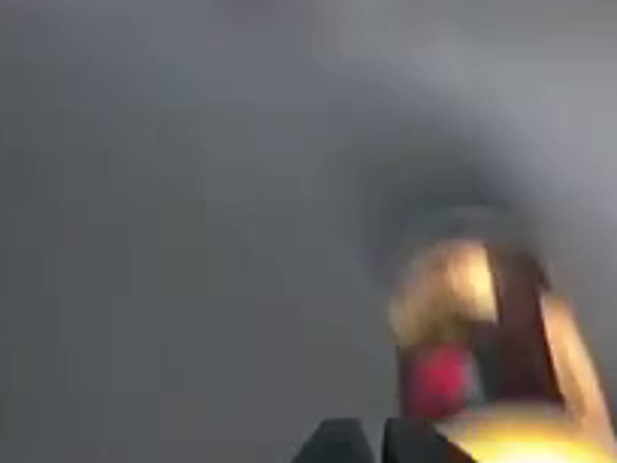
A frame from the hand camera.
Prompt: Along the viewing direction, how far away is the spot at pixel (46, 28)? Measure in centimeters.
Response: 26.9 centimeters.

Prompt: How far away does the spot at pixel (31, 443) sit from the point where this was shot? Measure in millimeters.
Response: 332 millimeters.

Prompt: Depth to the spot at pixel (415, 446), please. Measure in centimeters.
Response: 9.6 centimeters.

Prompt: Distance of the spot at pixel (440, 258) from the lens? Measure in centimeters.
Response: 28.0 centimeters.

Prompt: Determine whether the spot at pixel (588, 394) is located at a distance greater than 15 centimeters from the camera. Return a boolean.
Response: True

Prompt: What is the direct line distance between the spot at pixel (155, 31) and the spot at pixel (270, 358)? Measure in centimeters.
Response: 10.5 centimeters.

